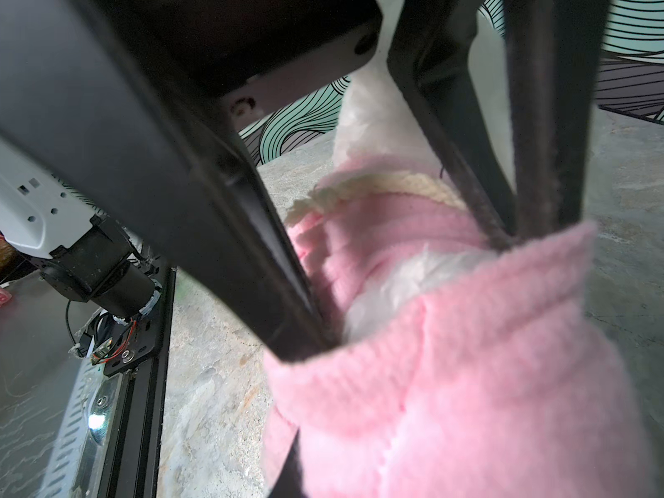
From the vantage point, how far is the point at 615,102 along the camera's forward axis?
1.377 ft

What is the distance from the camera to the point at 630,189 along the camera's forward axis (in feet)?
1.012

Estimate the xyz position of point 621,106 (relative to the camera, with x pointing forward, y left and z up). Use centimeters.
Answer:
(41.6, -45.6, 21.1)

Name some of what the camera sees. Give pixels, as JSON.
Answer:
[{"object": "teddy bear", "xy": [370, 125]}, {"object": "pink shirt", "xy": [474, 367]}]

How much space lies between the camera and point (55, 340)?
46.2cm

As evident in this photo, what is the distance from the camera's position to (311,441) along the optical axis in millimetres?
67

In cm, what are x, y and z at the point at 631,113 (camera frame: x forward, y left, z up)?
(40.9, -46.6, 19.8)

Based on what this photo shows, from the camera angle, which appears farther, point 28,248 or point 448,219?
point 28,248

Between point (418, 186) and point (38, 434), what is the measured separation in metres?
0.508

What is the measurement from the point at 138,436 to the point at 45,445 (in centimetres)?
12.7

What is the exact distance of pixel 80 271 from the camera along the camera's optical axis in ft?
1.100

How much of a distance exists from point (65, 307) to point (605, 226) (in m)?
0.801

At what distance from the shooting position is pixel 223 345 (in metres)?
0.354

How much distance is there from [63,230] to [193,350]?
0.607ft

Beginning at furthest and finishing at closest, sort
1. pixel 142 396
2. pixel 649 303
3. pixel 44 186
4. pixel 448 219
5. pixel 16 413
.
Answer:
1. pixel 16 413
2. pixel 142 396
3. pixel 44 186
4. pixel 649 303
5. pixel 448 219

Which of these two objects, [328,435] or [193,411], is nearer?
[328,435]

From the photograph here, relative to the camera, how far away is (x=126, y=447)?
12.03 inches

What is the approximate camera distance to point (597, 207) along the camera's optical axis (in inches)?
12.11
